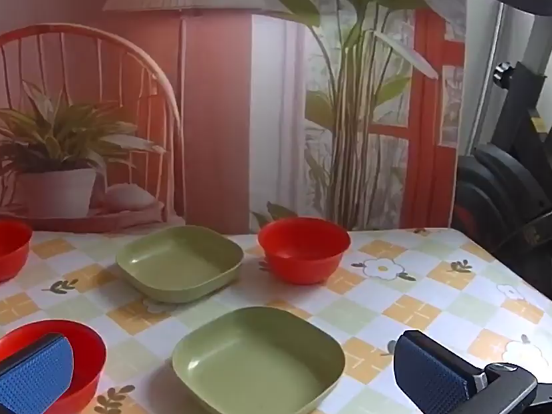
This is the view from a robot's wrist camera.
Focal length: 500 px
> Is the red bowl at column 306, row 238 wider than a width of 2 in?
Yes
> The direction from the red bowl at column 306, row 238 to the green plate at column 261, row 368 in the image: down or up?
Down
